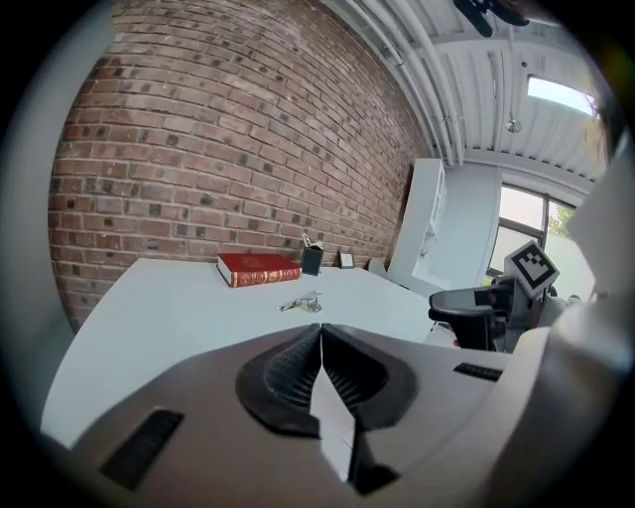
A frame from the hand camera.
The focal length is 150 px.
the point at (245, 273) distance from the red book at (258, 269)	2.1 in
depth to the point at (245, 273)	15.7 in
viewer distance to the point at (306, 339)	3.5 in
